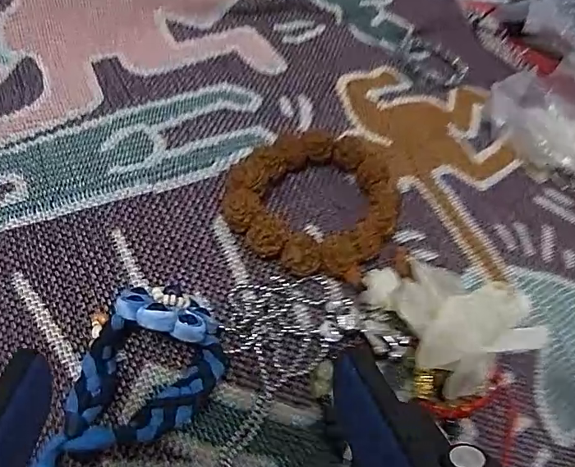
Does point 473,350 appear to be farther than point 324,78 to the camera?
No

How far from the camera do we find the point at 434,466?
78 millimetres

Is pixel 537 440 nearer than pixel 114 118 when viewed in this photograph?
Yes

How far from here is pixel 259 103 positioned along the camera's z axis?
0.302m

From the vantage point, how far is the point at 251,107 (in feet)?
0.977

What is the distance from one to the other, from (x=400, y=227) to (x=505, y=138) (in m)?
0.147

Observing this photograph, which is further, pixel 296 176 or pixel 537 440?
pixel 296 176

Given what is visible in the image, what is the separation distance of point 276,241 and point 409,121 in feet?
0.525

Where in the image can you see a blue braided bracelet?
(136, 384)

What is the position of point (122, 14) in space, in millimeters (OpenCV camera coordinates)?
(-109, -153, 312)

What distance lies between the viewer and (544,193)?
1.087ft

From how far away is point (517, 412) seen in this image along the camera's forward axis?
0.219m

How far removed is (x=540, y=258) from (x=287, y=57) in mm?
217

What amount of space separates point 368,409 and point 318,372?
10.6cm

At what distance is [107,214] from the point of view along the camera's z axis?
0.735 feet

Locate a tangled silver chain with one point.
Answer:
(268, 392)

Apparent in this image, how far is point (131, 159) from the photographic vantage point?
24.8 cm

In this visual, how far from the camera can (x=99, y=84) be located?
0.914ft

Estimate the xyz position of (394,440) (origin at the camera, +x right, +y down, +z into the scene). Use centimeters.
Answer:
(2.0, 3.7, 8.5)
